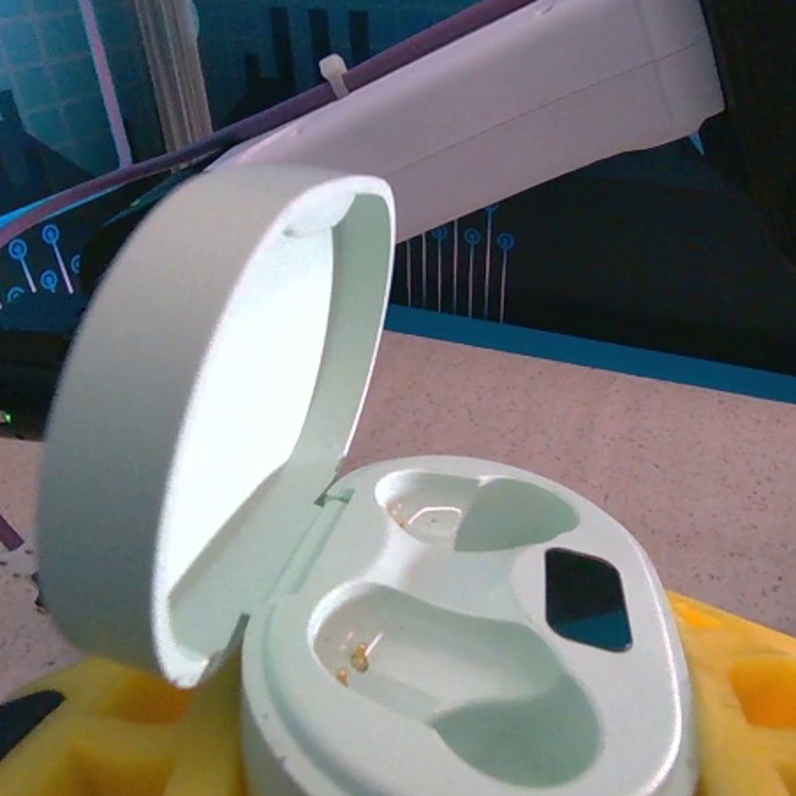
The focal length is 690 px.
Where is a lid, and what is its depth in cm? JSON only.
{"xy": [217, 342], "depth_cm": 4.3}
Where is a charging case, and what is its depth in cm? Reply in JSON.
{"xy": [451, 631], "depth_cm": 6.1}
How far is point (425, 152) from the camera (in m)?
0.239
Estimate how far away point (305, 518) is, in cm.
7.7
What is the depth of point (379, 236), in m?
0.082
